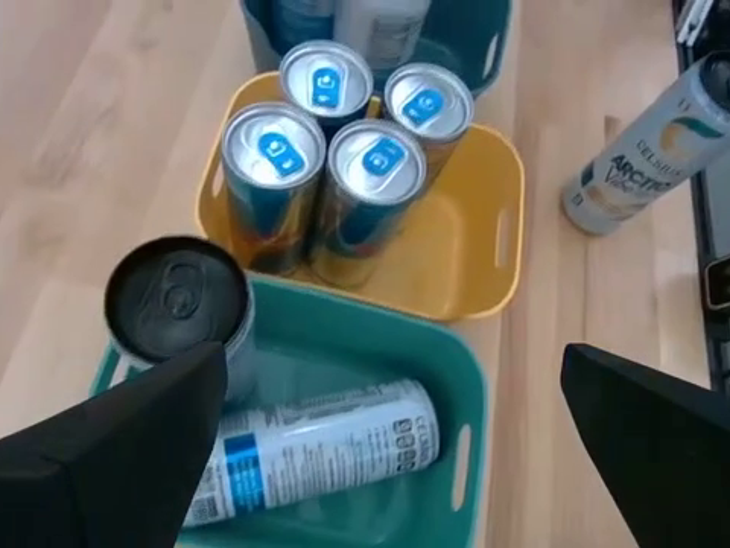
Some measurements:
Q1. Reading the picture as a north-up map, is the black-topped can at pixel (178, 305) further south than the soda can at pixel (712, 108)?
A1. yes

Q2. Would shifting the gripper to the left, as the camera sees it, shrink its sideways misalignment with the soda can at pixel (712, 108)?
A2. no

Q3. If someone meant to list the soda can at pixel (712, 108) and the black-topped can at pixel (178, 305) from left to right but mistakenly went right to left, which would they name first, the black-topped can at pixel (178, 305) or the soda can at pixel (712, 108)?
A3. the soda can

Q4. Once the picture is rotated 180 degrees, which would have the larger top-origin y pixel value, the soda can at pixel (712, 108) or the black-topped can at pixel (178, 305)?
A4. the soda can

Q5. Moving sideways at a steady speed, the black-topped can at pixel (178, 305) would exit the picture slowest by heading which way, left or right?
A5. right

